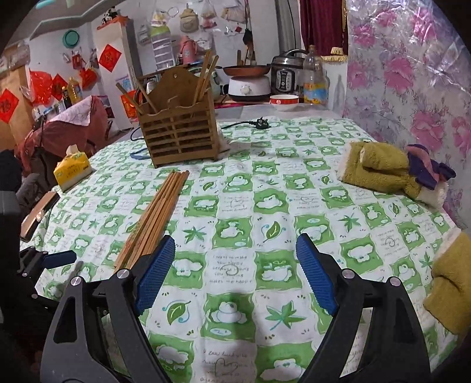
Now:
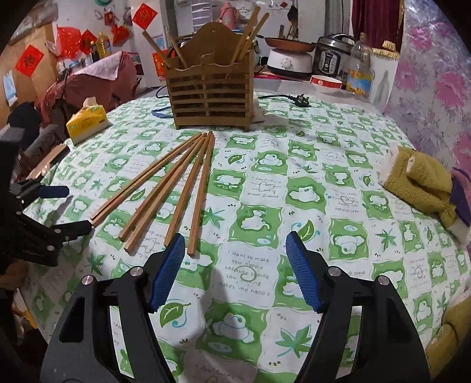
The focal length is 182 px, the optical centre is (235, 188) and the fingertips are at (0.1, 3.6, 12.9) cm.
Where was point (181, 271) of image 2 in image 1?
[178, 278]
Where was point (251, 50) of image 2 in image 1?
[209, 88]
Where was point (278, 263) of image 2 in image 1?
[254, 257]
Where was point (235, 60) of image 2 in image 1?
[197, 100]
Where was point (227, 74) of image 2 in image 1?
[192, 114]
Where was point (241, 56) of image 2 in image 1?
[201, 95]
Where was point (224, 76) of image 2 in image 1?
[189, 116]
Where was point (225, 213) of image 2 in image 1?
[206, 229]
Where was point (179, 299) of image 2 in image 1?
[180, 300]
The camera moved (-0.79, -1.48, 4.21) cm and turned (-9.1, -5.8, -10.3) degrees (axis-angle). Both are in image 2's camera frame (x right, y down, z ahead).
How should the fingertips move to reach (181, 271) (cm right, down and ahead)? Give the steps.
Match in image 1: (178, 278)
Lens distortion: noticeable, but triangulation still works here
Corrected for the turn = (178, 278) rotated by (9.1, 5.8, 10.3) degrees = (189, 234)
Shift in y = 234 - 271 = -37 px
Pixels from centre = 234 - 188 = 46 px
Depth = (focal length * move down - pixels from centre * move ahead) / shift = (182 * (-1.48) - 46 * 4.21) / (-37) = (-269.36 - 193.66) / (-37) = -463.02 / (-37) = 12.5 cm
Right of the camera: about -4.2 cm
Down from the camera: about 6.3 cm
From the fingertips = (right, down, depth) - fingertips = (-4.2, 6.3, 12.5) - (0.1, 3.6, 12.9) = (-4.3, 2.7, -0.4) cm
Between the fingers? no
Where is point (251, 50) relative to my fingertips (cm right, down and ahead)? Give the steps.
Match in image 1: (209, 88)
Lens distortion: too large to triangulate
Depth: about 21.2 cm
Right of the camera: about 2.3 cm
Down from the camera: about -20.5 cm
From the fingertips = (right, down, depth) - fingertips = (2.3, -20.5, 21.2) - (0.1, 3.6, 12.9) = (2.2, -24.1, 8.3) cm
Between the fingers? no
